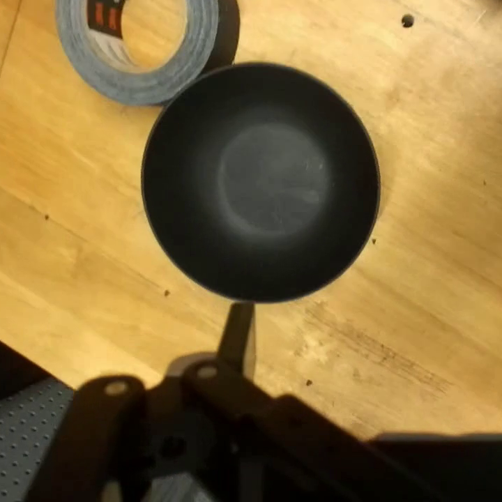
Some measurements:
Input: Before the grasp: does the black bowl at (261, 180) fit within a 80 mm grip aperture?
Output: No.
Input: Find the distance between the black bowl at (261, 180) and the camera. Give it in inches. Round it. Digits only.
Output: 16
